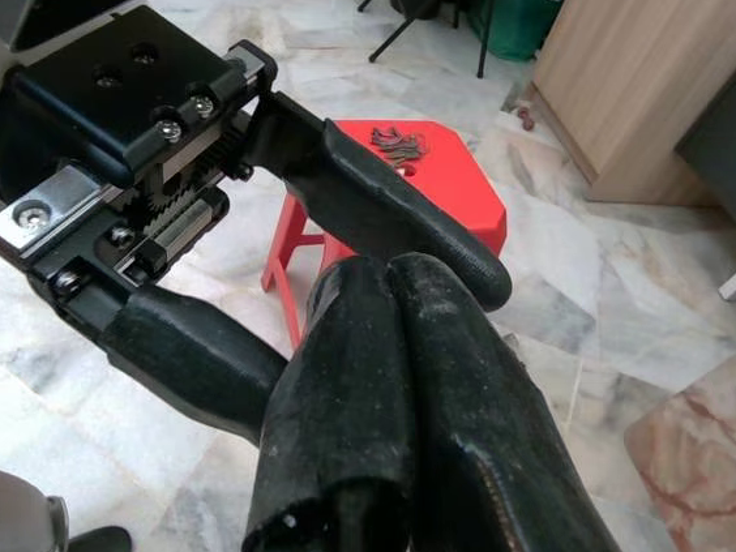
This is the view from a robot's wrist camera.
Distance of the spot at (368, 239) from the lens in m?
0.147m.
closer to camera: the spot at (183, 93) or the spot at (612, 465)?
The spot at (183, 93).
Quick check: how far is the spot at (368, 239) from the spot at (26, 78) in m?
0.086m.
